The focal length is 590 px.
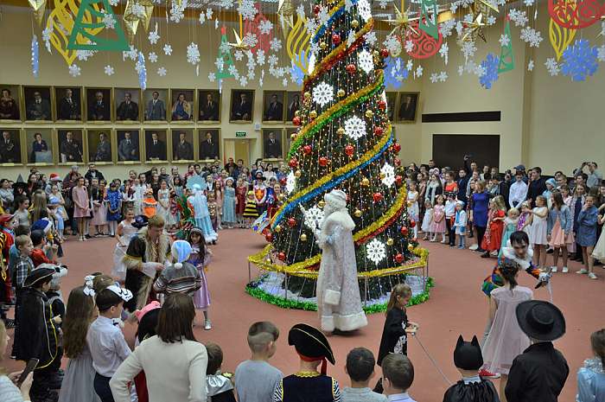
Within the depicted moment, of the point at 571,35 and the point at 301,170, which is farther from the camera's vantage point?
the point at 571,35

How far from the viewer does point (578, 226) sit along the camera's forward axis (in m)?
11.6

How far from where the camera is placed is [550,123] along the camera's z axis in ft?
66.5

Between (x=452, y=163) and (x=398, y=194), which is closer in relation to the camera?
(x=398, y=194)

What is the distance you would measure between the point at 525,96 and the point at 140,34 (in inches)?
554

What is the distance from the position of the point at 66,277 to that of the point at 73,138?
11311 millimetres

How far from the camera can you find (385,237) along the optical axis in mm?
9703

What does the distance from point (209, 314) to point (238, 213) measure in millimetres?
9383

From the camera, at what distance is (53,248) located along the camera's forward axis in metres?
9.20

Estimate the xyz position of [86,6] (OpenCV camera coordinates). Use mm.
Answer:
(-2814, -2538, 7637)

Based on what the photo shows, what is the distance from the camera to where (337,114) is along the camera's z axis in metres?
9.48

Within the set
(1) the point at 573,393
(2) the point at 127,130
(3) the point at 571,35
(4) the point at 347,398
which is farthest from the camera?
(2) the point at 127,130

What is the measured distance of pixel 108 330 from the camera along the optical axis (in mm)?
4461

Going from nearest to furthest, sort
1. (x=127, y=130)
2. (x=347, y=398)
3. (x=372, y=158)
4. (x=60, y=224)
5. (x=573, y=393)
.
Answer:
1. (x=347, y=398)
2. (x=573, y=393)
3. (x=372, y=158)
4. (x=60, y=224)
5. (x=127, y=130)

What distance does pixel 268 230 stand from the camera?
34.1 ft

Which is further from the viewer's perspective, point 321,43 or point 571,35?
point 571,35

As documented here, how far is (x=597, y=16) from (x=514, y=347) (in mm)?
7009

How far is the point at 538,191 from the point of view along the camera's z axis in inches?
595

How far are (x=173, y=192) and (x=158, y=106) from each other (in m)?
7.91

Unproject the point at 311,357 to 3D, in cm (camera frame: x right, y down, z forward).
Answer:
(6, 97, 364)

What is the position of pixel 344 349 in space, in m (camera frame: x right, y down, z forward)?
(0.53, 1.89, 7.44)

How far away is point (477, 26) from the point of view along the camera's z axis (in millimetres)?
14312

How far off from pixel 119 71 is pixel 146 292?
16580 millimetres
